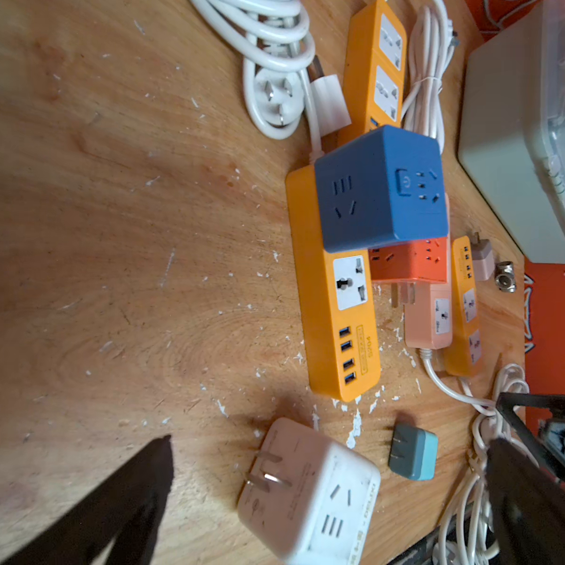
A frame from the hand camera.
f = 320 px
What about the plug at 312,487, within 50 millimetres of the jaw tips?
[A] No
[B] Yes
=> [A]
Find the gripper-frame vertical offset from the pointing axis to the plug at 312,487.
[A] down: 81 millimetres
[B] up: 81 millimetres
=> [A]
